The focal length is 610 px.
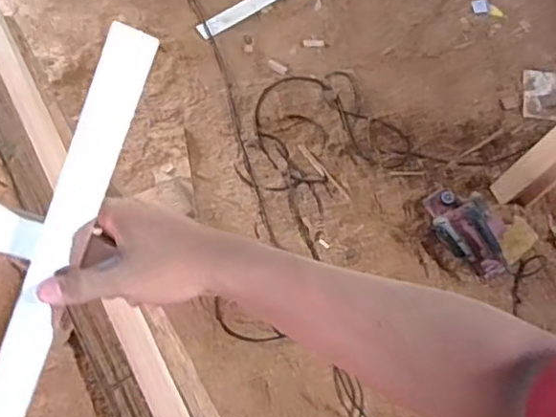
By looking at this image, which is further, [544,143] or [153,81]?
[153,81]

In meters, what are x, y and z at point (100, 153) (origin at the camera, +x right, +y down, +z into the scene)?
(-0.135, -0.041, 0.459)

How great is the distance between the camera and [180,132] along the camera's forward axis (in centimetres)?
181.7

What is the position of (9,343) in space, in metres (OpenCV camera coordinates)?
(-0.206, 0.104, 0.464)

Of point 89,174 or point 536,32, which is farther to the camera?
point 536,32

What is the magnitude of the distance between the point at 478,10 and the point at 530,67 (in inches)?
9.81

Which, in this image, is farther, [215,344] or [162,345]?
[215,344]

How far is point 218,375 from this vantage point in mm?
1484

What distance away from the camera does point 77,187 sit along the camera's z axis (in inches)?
18.10

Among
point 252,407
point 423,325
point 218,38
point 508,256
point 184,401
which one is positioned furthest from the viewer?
point 218,38

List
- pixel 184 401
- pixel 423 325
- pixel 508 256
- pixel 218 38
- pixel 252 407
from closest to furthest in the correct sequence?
pixel 423 325
pixel 184 401
pixel 252 407
pixel 508 256
pixel 218 38

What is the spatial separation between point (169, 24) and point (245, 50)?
9.67 inches

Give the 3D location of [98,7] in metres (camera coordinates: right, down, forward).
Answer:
(-0.562, -0.628, 1.902)

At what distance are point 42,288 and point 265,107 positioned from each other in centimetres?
145.9

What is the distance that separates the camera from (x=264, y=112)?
1.851 metres

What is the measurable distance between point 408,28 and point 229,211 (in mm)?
813

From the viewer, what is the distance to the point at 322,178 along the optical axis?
1.767 metres

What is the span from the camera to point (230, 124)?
1.810 m

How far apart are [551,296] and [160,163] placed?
3.826ft

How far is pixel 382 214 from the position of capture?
1730mm

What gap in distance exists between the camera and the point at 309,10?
197.8 cm

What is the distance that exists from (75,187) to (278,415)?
3.808 feet

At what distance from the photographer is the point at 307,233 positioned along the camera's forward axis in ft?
5.627
